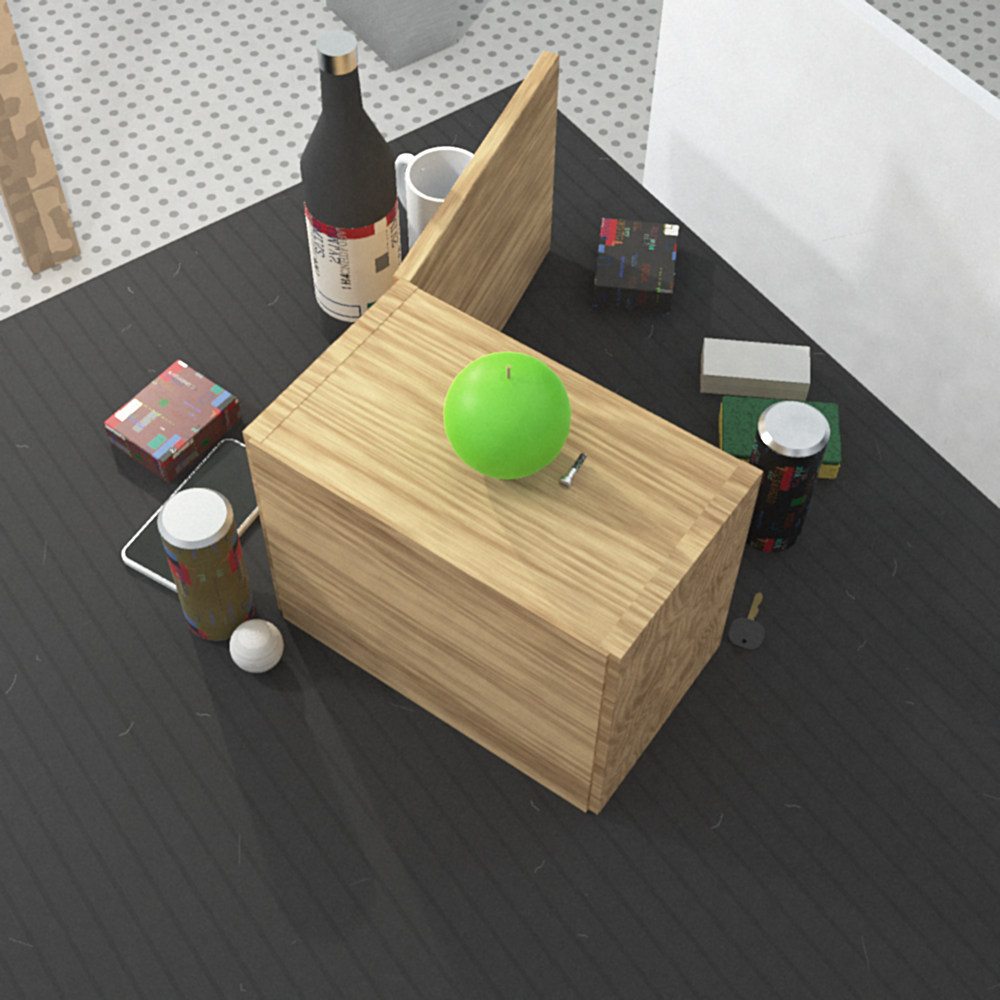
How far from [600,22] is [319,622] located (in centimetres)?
222.3

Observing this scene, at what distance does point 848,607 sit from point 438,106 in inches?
77.06

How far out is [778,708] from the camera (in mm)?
1146

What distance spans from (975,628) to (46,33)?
2470 millimetres

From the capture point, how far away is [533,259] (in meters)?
1.381

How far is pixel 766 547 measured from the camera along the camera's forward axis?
3.997 feet

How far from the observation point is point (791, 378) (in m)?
1.304

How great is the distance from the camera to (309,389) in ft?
3.389

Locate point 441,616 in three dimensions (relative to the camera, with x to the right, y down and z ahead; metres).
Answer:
(-0.039, 0.077, 1.015)

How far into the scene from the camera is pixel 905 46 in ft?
4.509

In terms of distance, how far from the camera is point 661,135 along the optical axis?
5.781ft

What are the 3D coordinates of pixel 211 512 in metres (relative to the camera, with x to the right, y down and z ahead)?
(-0.204, 0.009, 1.082)

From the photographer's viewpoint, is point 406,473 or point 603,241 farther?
point 603,241

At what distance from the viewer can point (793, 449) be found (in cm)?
112.0

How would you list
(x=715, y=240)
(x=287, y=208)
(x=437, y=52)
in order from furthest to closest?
(x=437, y=52), (x=715, y=240), (x=287, y=208)

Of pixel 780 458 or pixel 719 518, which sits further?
pixel 780 458

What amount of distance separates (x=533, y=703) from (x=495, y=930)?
162mm
